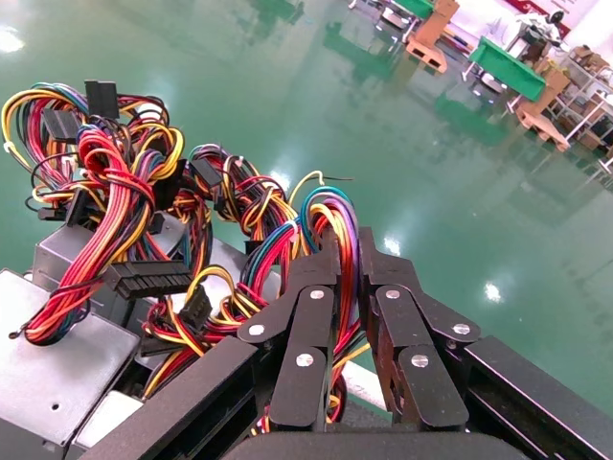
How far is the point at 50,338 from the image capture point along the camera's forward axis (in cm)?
21.7

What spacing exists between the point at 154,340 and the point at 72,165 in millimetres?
130

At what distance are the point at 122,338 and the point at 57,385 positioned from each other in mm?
38

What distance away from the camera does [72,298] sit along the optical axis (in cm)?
21.2

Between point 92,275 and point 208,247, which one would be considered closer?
point 92,275

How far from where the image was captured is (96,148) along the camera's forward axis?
0.772 ft

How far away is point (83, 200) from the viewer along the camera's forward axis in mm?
257

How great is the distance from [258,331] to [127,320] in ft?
0.595

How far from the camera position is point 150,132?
264 mm

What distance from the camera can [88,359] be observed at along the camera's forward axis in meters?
0.221

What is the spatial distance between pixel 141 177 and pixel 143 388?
0.121 meters

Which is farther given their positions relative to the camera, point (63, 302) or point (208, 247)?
point (208, 247)

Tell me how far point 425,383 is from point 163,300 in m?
0.185

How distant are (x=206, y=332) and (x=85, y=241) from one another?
3.95 inches

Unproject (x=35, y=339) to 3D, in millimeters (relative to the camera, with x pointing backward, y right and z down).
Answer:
(-214, -137, 56)

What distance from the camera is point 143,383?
245 millimetres

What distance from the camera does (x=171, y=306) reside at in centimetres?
23.6

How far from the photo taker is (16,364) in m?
0.206

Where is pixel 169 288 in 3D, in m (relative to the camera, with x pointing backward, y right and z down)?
(-0.226, -0.074, 0.032)

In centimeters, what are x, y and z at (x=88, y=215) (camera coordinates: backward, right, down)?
(-26.7, -13.7, -0.9)
